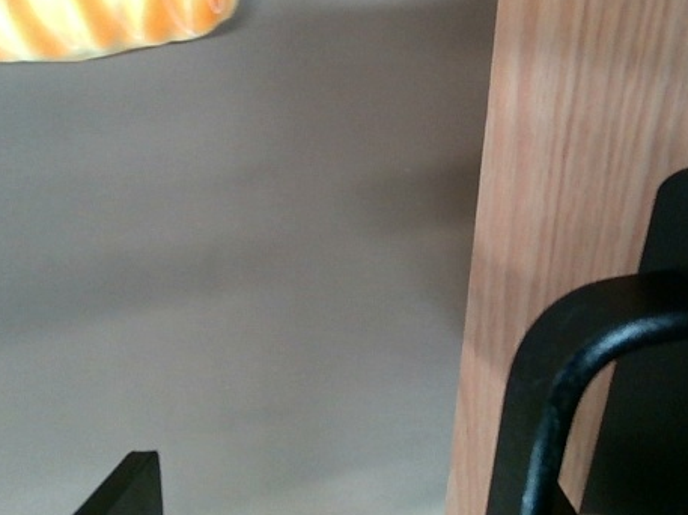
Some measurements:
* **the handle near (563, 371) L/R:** Right.
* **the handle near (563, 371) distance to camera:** 0.10 metres.
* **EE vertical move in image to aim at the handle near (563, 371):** Up.
